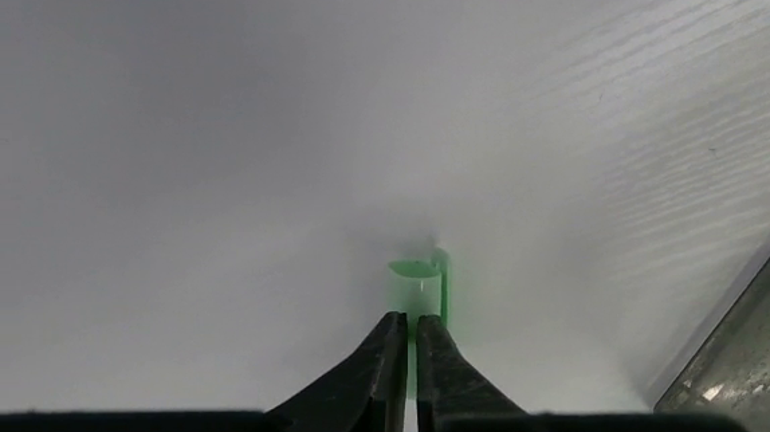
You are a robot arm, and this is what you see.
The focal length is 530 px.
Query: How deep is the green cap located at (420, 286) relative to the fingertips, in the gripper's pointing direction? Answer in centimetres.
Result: 0.5 cm ahead.
